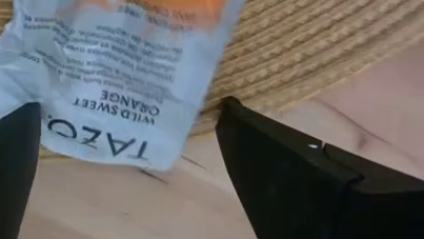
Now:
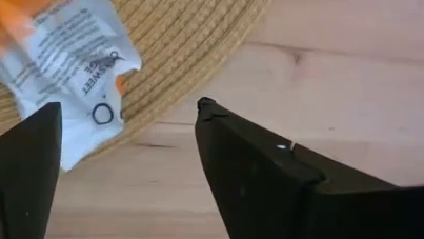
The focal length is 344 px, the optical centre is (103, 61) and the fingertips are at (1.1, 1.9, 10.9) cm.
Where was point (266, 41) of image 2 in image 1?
[339, 108]
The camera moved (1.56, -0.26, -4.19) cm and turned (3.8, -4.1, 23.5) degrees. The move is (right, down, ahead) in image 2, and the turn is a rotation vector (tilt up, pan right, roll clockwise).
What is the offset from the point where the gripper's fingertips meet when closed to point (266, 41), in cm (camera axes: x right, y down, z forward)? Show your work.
Match in image 1: (339, 108)
Lens distortion: small
Without the rotation = (339, 108) rotated by (-3.8, 4.1, -23.5) degrees = (381, 25)
Shift in x = 381 − 266 = 115 px
Pixels from centre = 381 − 103 = 278 px
Depth = (focal length × move right − pixels from centre × move ahead) ÷ shift = (344 × 1.56 − 278 × (-4.19)) ÷ 115 = (536.64 − (-1164.82)) ÷ 115 = 1701.46 ÷ 115 = 14.8 cm
Right of the camera = (x − centre x) × depth ÷ focal length = (266 − 103) × 14.8 ÷ 344 = 7.0 cm
Down from the camera = (y − centre y) × depth ÷ focal length = (41 − 61) × 14.8 ÷ 344 = -0.9 cm
Offset = (right, down, depth) − fingertips = (7.0, -0.9, 14.8) − (1.1, 1.9, 10.9) = (5.9, -2.8, 3.9) cm
Would closing now pinch that exact spot? no
